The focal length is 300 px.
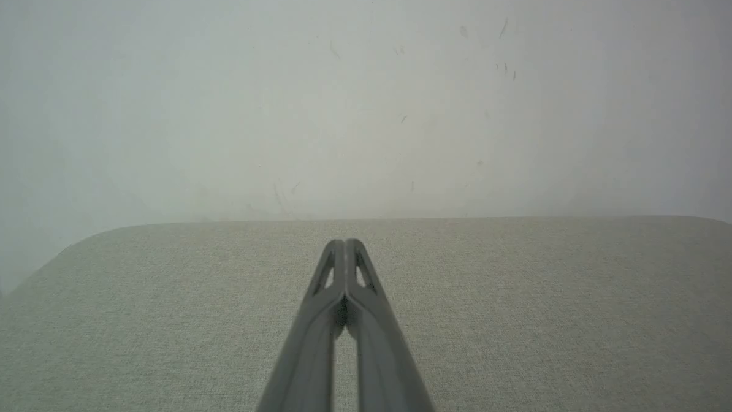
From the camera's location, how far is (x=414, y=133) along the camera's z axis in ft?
1.708

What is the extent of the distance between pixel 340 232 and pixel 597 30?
0.500 metres

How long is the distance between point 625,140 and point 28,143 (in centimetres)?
106.5

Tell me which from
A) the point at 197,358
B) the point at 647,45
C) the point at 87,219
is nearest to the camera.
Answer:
the point at 197,358

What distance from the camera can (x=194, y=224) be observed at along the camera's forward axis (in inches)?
17.21

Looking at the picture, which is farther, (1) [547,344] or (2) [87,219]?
(2) [87,219]

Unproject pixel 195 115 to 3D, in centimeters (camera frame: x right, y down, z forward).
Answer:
(-27.5, -14.6, 47.1)

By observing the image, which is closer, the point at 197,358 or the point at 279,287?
the point at 197,358

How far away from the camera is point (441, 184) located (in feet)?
1.901

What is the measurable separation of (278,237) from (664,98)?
2.292ft

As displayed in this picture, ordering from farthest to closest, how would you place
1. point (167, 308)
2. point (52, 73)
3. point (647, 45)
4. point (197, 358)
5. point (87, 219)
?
point (87, 219) > point (647, 45) > point (52, 73) > point (167, 308) > point (197, 358)

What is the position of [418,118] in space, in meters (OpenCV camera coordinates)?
(0.087, -0.147, 0.507)

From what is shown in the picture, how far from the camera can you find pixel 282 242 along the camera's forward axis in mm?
377

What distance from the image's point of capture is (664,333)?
253mm

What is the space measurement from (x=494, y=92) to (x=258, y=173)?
42.6cm

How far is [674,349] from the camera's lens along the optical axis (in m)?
0.238

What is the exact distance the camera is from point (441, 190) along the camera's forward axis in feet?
1.926

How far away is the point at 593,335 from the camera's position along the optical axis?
25.1 cm

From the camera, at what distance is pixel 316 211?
1.931 ft

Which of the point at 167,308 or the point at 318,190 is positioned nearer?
the point at 167,308

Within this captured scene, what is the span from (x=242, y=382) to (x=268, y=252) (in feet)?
0.548

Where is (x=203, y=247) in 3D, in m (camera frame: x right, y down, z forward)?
(-0.204, 0.053, 0.370)
